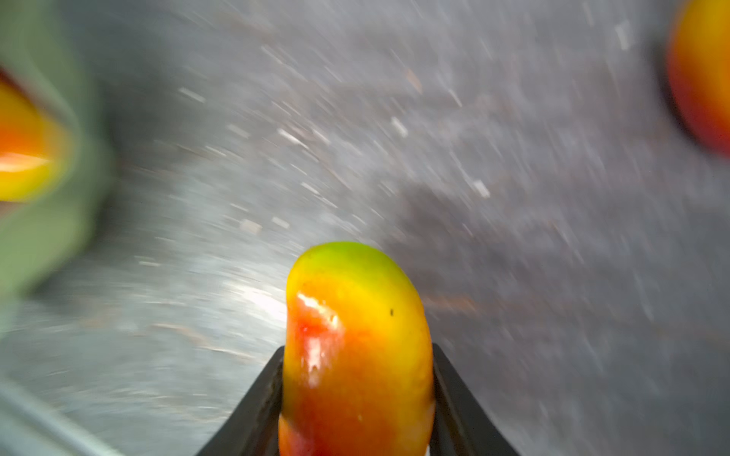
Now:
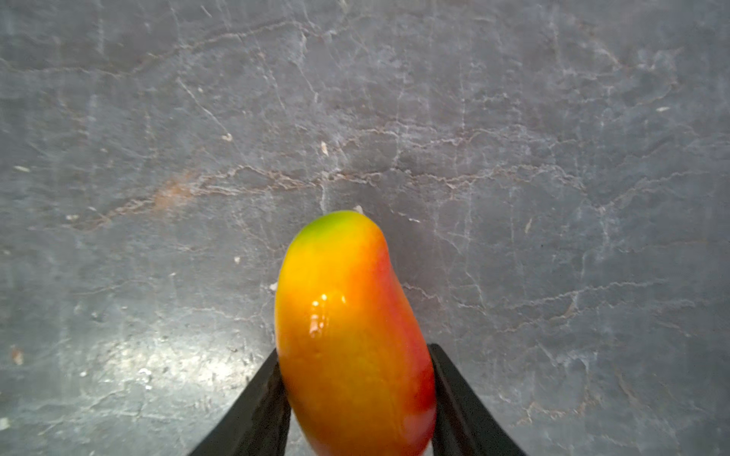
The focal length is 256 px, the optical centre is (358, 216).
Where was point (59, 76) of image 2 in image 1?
out of view
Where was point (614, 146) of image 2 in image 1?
out of view
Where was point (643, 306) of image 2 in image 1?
out of view
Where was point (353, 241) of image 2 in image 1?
moved
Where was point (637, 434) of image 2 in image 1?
out of view
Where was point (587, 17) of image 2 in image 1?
out of view
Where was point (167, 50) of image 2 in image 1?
out of view
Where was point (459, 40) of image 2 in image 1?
out of view
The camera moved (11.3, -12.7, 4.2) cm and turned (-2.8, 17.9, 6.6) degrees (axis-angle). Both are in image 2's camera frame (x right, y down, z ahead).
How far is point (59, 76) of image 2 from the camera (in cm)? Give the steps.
In image 1: out of view, so can't triangulate
Depth ~ 10.0 cm
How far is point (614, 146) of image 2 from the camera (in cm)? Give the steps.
In image 1: out of view, so can't triangulate
Depth ~ 13.5 cm
